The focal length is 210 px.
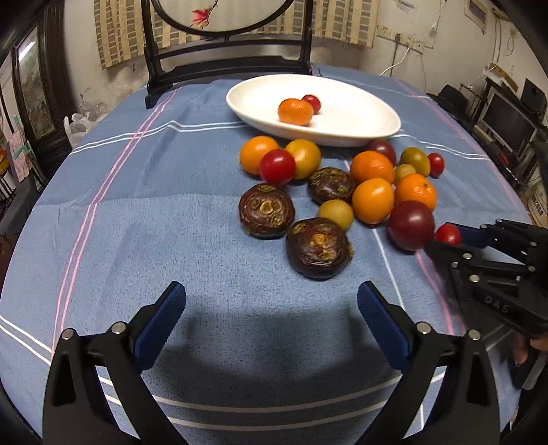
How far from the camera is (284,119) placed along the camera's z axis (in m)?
0.232

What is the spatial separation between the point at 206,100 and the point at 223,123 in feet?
0.365

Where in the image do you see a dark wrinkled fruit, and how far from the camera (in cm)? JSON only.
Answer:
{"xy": [318, 248], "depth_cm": 12.8}

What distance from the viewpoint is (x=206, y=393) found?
0.092 m

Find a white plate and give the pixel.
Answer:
(376,134)

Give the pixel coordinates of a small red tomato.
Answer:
(312, 102)

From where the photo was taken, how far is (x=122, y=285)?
0.424 feet

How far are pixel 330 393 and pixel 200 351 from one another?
84 millimetres

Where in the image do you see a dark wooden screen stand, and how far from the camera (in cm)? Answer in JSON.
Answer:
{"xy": [226, 65], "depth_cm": 35.7}

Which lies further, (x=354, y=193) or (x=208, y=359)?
(x=354, y=193)

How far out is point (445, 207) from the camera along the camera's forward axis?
18.3 cm

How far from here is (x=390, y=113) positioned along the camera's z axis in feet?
0.848

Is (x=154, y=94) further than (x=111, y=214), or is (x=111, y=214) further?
(x=154, y=94)

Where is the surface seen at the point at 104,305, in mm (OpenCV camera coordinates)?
(-130, 63, 118)

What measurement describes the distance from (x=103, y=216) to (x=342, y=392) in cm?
25.3

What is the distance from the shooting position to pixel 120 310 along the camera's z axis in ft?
0.386

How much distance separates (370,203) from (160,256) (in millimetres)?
168

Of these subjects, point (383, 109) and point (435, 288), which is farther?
point (383, 109)

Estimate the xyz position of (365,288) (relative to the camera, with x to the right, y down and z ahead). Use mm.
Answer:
(50, 33, 99)

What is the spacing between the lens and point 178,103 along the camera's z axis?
31.8cm

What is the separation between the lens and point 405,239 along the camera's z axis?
13.7 cm
